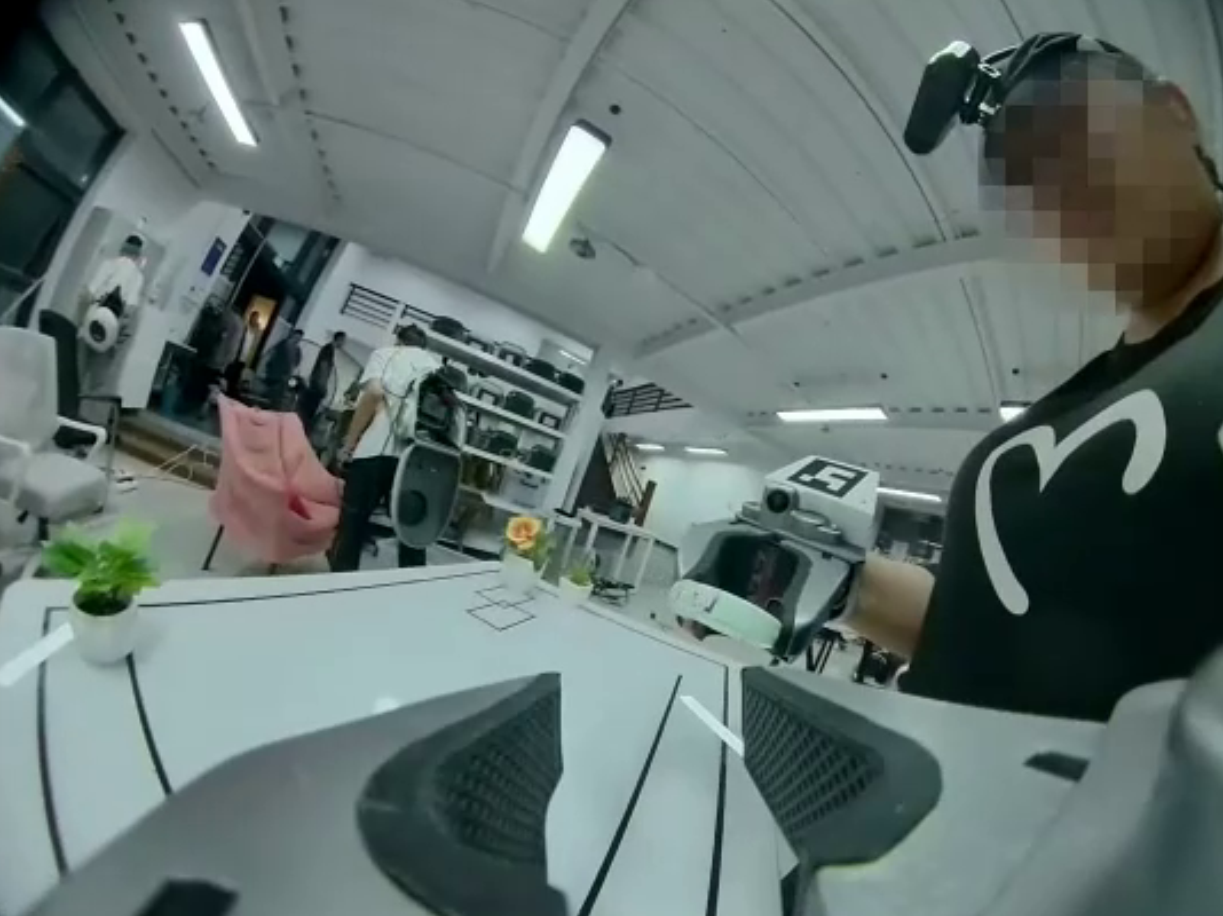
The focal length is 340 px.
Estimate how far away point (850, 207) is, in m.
1.425
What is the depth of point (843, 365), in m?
3.018
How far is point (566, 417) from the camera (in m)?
3.847
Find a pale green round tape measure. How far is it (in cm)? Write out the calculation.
Position in the image: (708, 605)
Edges: (668, 592), (778, 633)
Apparent size = √((778 - 668)² + (633 - 592)²) = 117 px
Actual size ≈ 5.6 cm
Depth = focal length · actual size / apparent size = 340 · 5.6 / 117 = 16.3 cm
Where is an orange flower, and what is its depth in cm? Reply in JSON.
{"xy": [523, 537], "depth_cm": 61.3}
